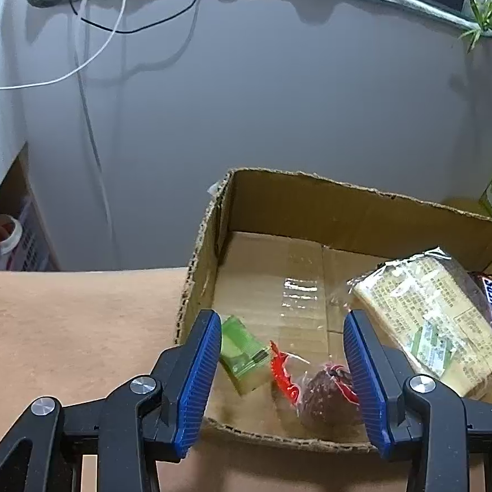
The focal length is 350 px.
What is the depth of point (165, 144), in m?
0.593
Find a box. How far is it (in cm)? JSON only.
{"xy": [281, 244], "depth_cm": 26.9}
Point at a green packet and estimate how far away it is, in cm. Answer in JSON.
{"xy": [243, 354], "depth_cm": 18.4}
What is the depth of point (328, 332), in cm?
22.4
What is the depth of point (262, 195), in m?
0.248
